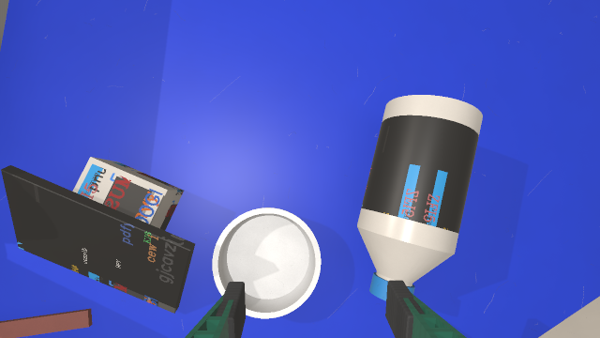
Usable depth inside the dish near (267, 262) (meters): 0.019
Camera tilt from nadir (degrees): 6
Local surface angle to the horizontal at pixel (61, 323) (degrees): 0
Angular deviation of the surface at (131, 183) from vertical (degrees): 90
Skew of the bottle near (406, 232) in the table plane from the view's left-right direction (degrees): 75
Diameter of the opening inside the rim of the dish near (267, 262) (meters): 0.074
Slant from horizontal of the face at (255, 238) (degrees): 0
